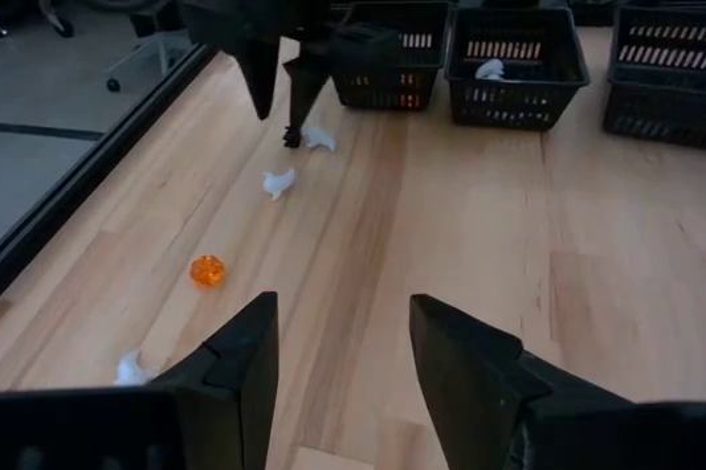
The vertical direction in the picture that takes the orange ball to the white ghost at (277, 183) is up.
Decreasing the gripper's distance from the orange ball requires a lateral move to the left.
To come in line with the gripper, the white ghost has to travel across the image to the right.
